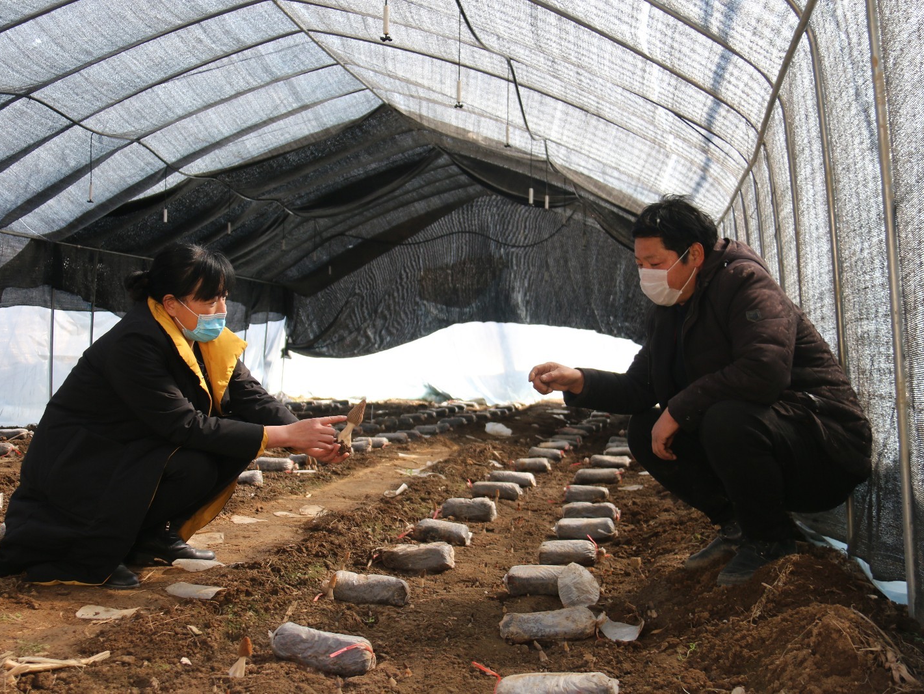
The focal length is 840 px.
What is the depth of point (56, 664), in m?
2.37
